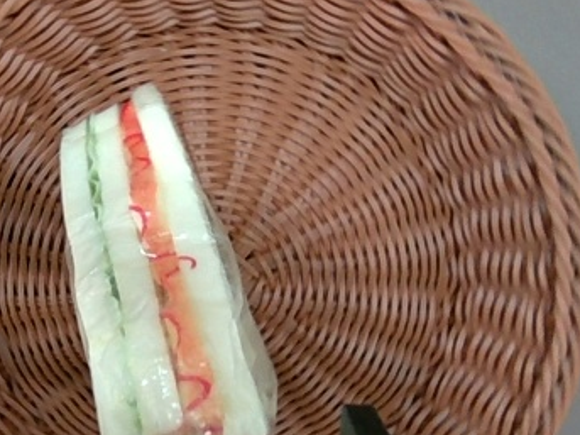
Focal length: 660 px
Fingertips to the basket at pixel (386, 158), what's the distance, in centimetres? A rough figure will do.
Approximately 17 cm.
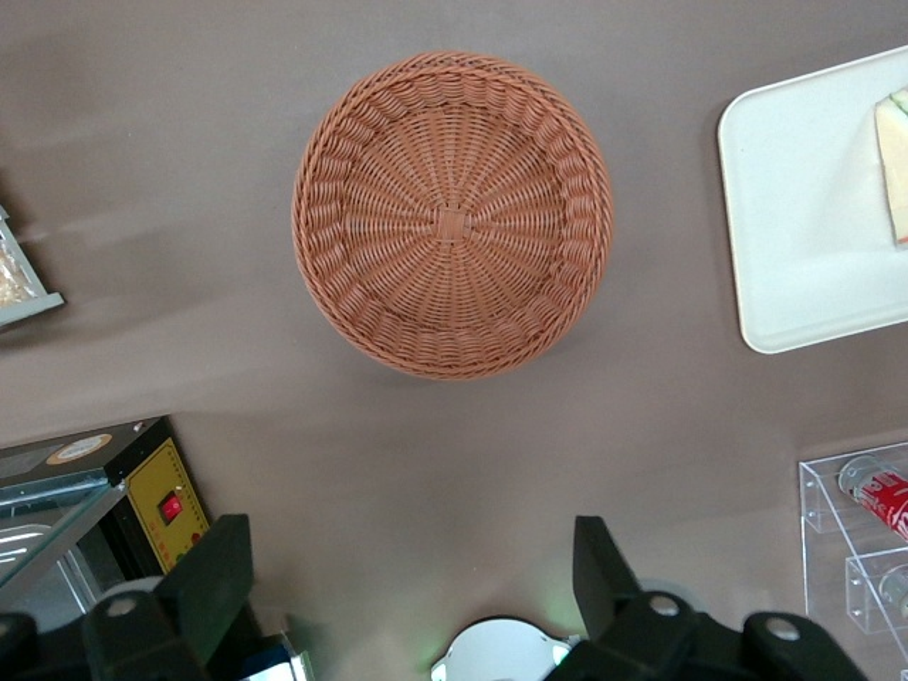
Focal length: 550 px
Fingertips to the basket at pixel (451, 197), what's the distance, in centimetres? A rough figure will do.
Approximately 42 cm.
